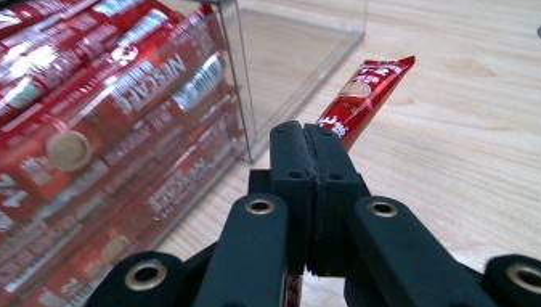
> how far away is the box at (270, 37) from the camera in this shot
about 0.196 m
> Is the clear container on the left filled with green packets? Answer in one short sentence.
No, the packets in the clear container are mostly red.
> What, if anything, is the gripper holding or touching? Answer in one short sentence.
The gripper is holding a slim, shiny wrapped packet between its fingers.
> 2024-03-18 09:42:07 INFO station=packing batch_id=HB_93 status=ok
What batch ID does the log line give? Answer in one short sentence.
The batch ID in the log line is HB_93.
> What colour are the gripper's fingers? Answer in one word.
Black
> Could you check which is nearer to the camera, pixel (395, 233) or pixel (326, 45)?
pixel (395, 233)
